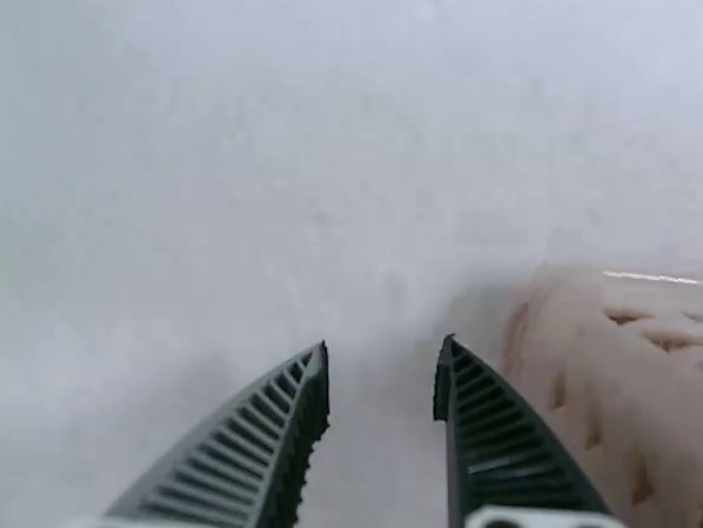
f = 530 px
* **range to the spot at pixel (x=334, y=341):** 0.153m.
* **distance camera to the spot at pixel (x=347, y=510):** 0.152m.
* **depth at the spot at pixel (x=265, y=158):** 0.152m.
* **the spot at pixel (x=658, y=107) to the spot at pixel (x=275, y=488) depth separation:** 0.071m.
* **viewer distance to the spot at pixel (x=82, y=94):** 0.149m.
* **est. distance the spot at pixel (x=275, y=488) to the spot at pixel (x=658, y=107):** 0.154m.
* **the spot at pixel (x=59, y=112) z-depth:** 0.148m.
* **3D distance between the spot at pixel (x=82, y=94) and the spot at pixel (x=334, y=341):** 0.098m.
